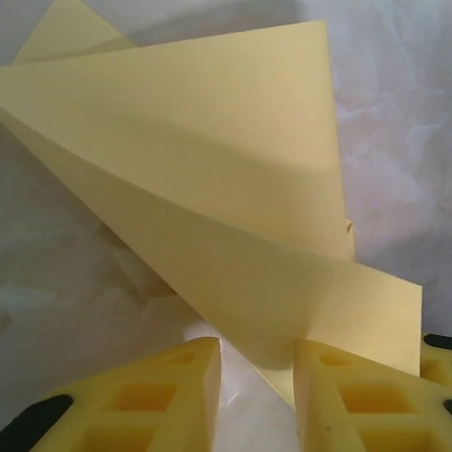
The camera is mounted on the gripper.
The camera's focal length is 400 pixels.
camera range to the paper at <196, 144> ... 9 cm
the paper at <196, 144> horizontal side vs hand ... Left
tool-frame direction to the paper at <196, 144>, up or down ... Up
